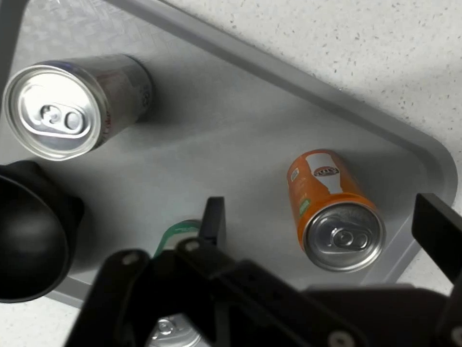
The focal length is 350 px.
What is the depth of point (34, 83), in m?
0.194
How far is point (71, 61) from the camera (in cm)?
20.6
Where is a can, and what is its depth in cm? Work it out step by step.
Location: (339, 222)
Edges: (298, 236), (361, 191)
Size in pixels = sqrt((361 - 298)^2 + (236 - 191)^2) = 77 px
Real size ≈ 5.1 cm
Depth = focal length * real size / size in pixels = 350 * 5.1 / 77 = 23.2 cm
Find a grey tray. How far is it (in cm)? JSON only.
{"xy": [244, 113], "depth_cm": 30.4}
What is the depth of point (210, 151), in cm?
31.6
